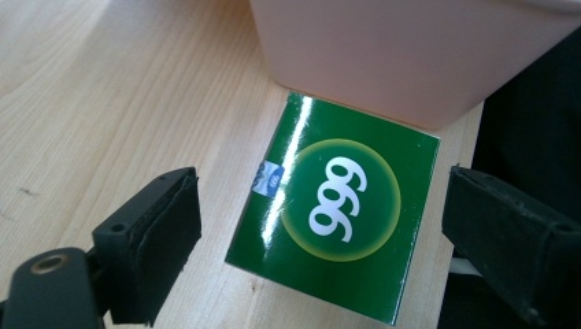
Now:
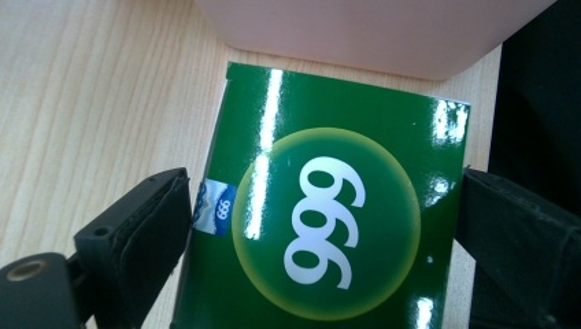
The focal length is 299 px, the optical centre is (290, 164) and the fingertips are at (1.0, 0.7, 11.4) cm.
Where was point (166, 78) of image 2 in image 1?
[226, 99]
